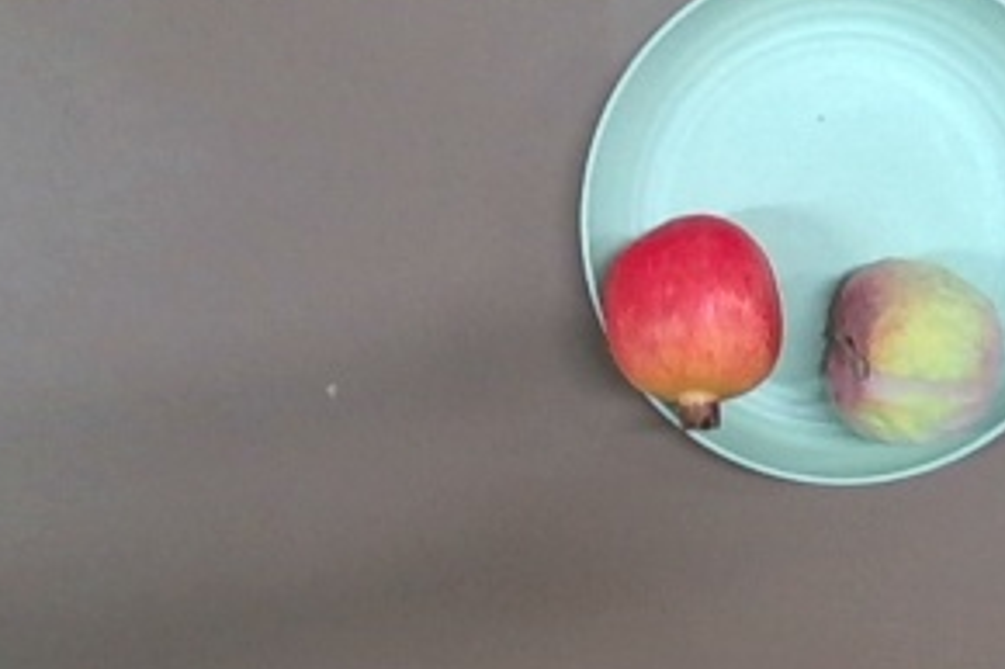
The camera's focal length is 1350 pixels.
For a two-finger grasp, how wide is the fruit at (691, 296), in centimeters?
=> Maybe 7.4 cm.
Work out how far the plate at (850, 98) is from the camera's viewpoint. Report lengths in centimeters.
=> I'd estimate 57.7 cm.
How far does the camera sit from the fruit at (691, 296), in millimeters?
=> Depth: 525 mm.
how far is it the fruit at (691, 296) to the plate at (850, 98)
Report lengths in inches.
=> Somewhere around 4.9 in.
